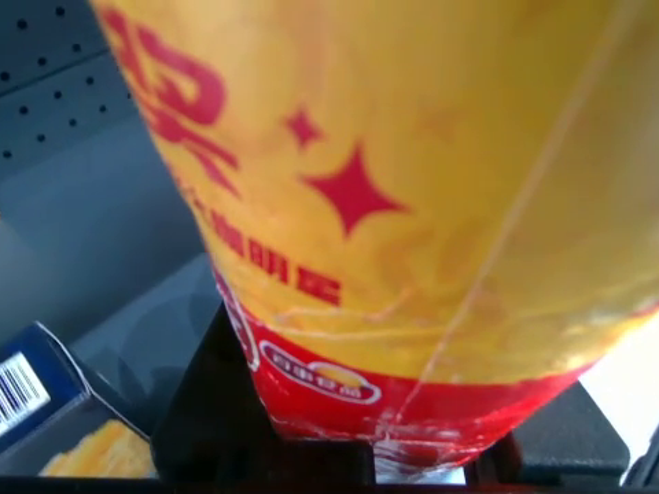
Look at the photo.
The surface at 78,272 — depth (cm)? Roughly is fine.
About 33 centimetres.
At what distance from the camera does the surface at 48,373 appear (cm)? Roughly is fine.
About 15 centimetres.
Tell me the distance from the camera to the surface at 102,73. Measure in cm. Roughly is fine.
About 39 centimetres.
